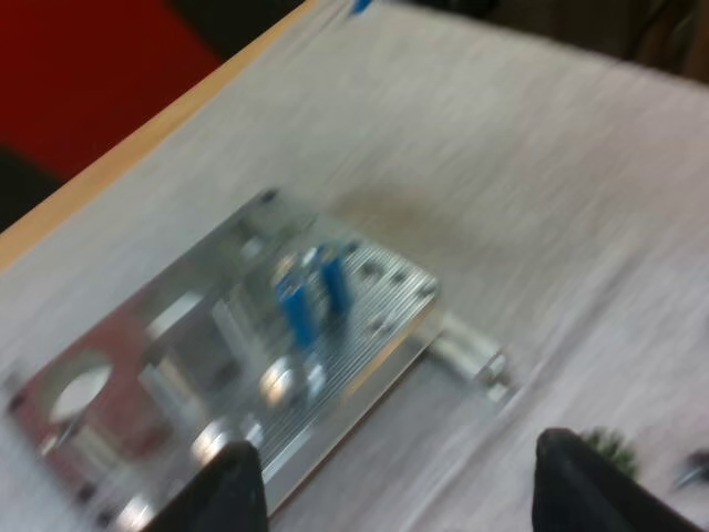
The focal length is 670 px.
### Need the farther of the point at (450, 415) and the point at (69, 300) from the camera.
point at (69, 300)

### Determine whether the point at (300, 101) or the point at (104, 345) is closer to the camera.
point at (104, 345)

### Check whether the distance from the camera to the point at (636, 159) is below 80 cm. Yes or no?
Yes.

### Range to the point at (89, 201), in centimetres? Number only.
65.3

